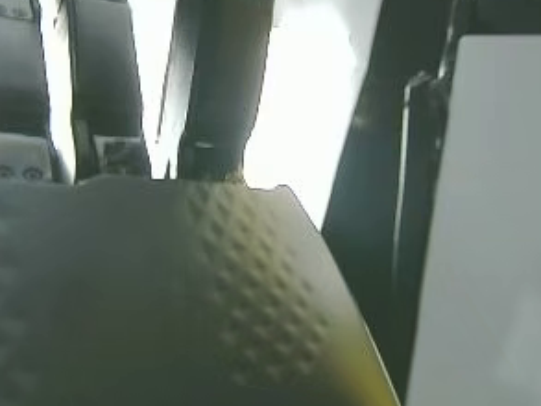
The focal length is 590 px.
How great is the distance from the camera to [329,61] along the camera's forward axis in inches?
23.01

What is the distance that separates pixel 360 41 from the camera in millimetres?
611

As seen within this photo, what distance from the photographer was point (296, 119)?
58.8cm

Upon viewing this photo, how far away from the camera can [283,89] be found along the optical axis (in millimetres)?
551
